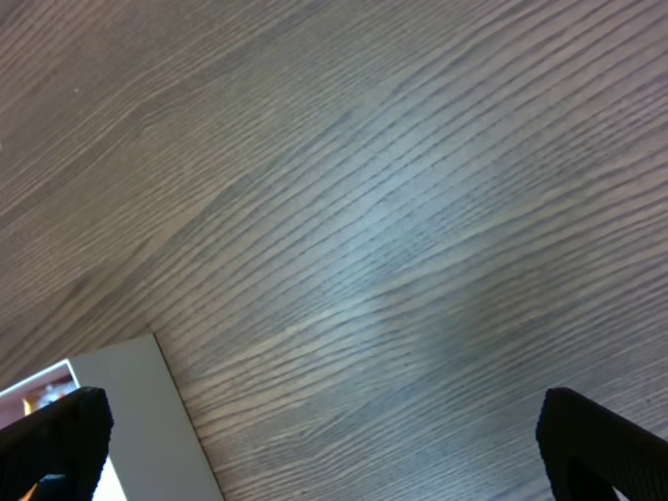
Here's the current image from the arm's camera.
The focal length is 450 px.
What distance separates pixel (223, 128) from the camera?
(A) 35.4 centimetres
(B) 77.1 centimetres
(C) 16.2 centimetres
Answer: A
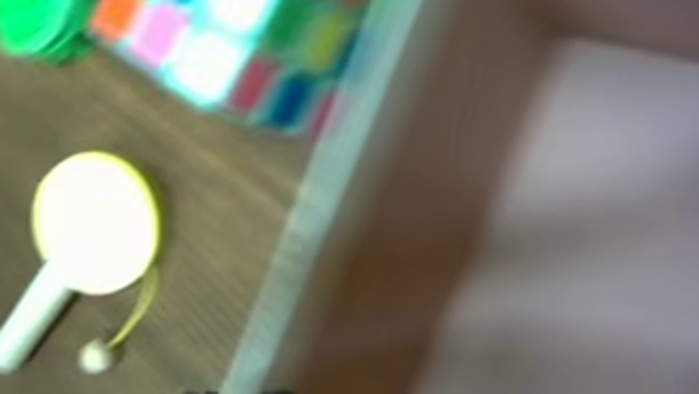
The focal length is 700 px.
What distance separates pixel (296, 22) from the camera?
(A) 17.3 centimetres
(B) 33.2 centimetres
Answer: A
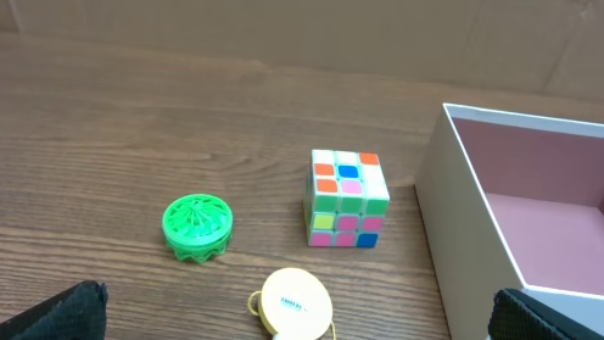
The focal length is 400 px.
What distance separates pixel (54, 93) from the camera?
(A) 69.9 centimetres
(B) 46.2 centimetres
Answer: B
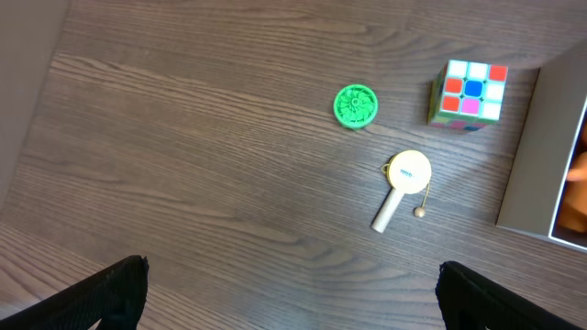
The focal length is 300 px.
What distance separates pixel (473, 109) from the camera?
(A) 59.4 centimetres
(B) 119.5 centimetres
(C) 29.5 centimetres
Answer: C
